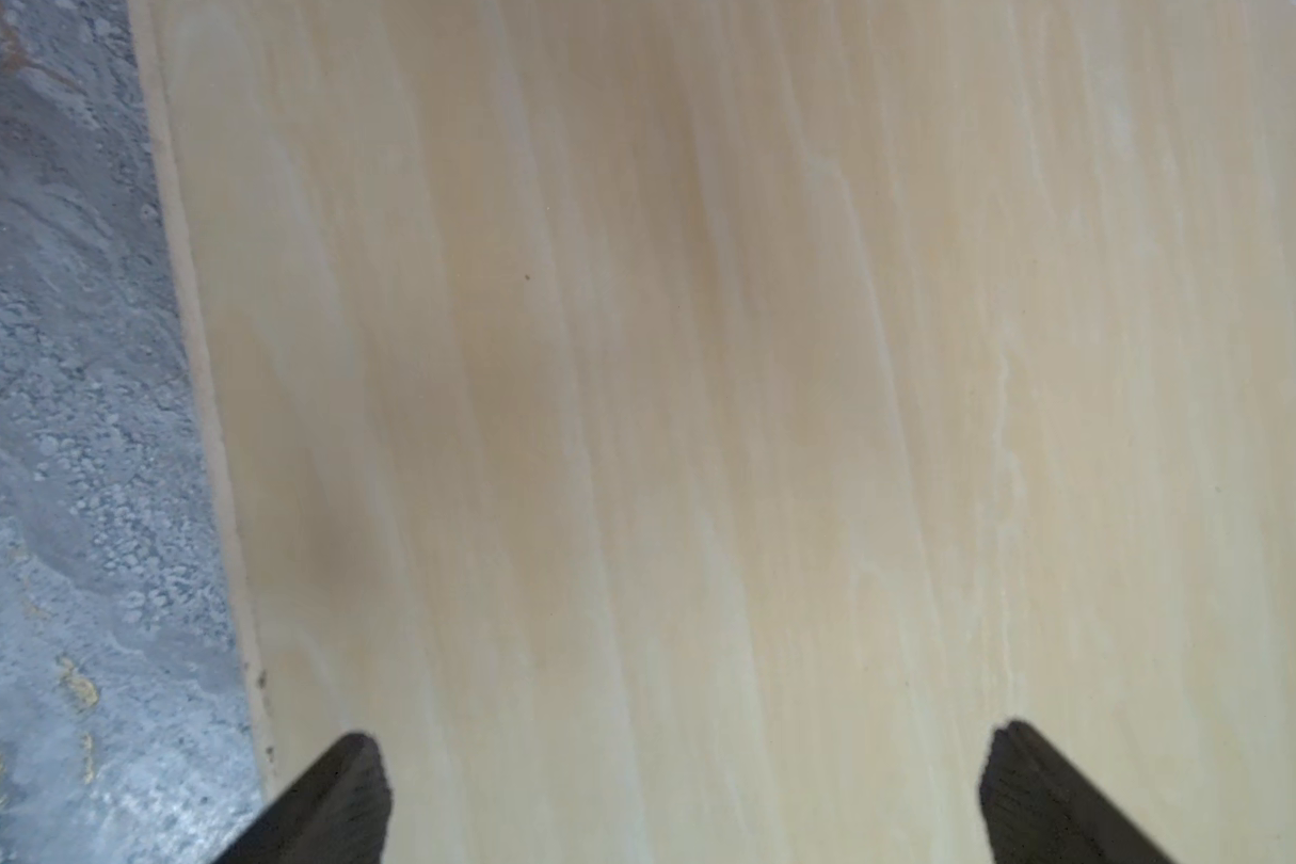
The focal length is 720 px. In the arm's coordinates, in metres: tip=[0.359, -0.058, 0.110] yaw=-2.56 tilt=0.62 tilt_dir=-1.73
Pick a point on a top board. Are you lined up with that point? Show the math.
Top board: at (734, 195)
Spot straight below the gripper: (570, 615)
Error right in the picture: about 0.036 m
Error up in the picture: about 0.080 m
Picture right, in the arm's axes = (cos(yaw), sin(yaw)) = (cos(-2.56), sin(-2.56)) = (-0.836, -0.549)
Picture up, in the arm's axes = (-sin(yaw), cos(yaw)) = (0.549, -0.836)
Move = error right * picture right + error up * picture up = 0.036 * (-0.836, -0.549) + 0.080 * (0.549, -0.836) = (0.014, -0.087) m
New position = tip + move = (0.359, -0.058) + (0.014, -0.087) = (0.373, -0.145) m
Length of the move = sqrt(0.014^2 + (-0.087)^2) = 0.088 m
Lined up (within 0.02 m)? 0.088 >= 0.02, so no
